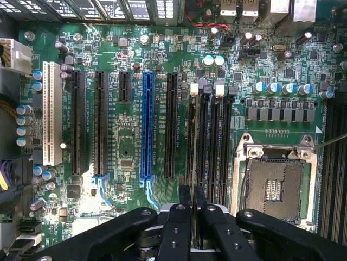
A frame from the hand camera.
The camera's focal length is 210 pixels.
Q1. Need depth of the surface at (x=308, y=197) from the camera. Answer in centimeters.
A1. It's about 19.4 centimeters away.

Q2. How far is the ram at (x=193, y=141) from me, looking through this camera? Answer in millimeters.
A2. About 186 millimeters from the camera.

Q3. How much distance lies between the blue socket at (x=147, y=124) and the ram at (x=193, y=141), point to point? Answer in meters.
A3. My estimate is 0.042 meters.

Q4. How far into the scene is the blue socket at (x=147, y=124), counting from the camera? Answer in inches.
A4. Depth: 7.3 inches.

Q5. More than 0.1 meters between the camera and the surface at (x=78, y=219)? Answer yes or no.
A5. yes

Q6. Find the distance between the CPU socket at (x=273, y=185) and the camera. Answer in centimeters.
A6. It's roughly 19.2 centimeters from the lens.

